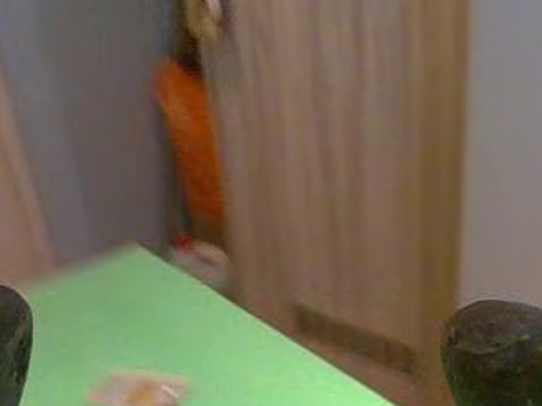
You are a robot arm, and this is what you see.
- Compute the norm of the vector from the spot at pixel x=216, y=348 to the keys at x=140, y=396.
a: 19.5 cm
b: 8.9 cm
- b
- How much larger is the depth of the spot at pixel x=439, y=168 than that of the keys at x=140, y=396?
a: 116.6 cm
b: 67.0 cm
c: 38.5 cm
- c
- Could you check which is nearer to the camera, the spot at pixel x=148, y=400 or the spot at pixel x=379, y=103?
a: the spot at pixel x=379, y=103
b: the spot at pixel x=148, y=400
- b
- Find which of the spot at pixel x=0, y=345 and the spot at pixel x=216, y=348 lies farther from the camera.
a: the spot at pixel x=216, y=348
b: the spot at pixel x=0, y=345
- a
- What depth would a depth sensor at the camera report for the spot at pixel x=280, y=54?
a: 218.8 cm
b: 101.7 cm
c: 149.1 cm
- b
